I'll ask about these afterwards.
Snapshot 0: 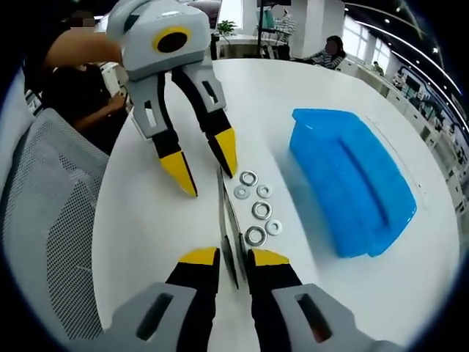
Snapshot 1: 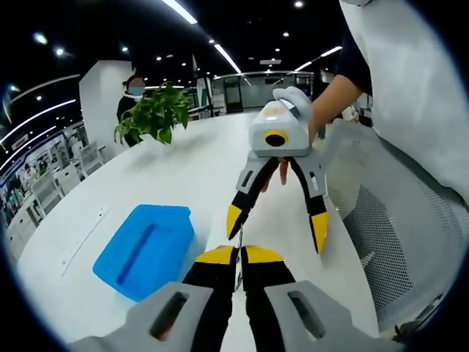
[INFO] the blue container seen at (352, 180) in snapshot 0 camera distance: 6in
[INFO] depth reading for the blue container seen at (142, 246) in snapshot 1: 9in
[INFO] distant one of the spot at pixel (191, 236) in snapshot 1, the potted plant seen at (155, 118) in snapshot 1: the potted plant seen at (155, 118) in snapshot 1
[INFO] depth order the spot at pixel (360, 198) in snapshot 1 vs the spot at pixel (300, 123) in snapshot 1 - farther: the spot at pixel (360, 198) in snapshot 1
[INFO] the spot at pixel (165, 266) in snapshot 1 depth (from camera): 7in
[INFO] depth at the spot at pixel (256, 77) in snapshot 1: 195in
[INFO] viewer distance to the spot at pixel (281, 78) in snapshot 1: 194in
